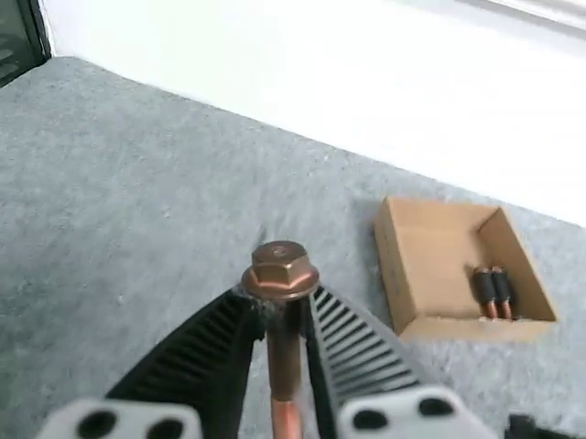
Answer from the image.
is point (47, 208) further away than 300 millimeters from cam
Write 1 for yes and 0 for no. 1
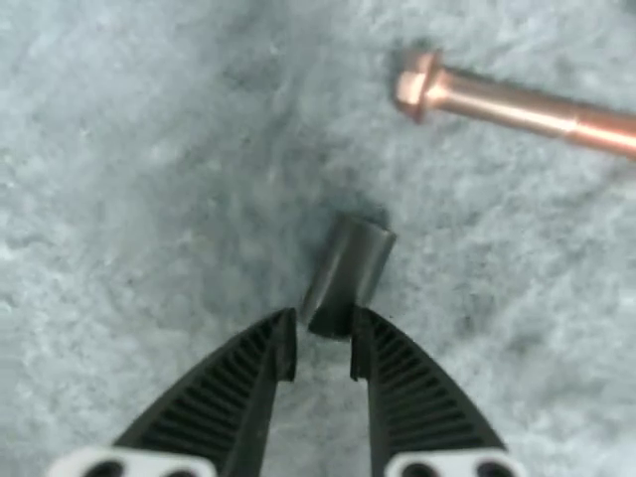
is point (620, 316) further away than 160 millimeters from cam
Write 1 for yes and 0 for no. 0
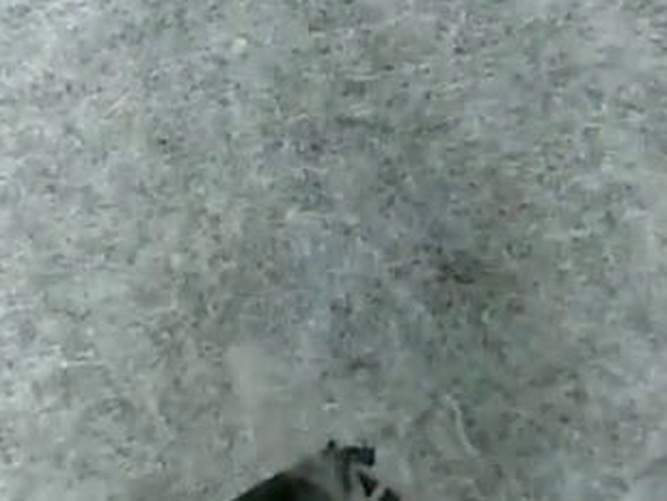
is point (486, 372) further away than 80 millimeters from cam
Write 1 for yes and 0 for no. 1
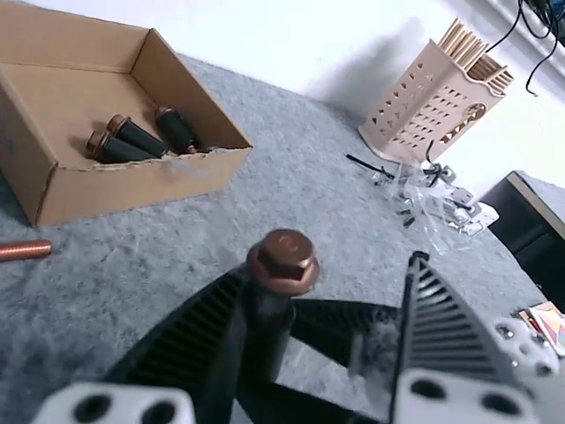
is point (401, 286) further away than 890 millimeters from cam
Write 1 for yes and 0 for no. 0
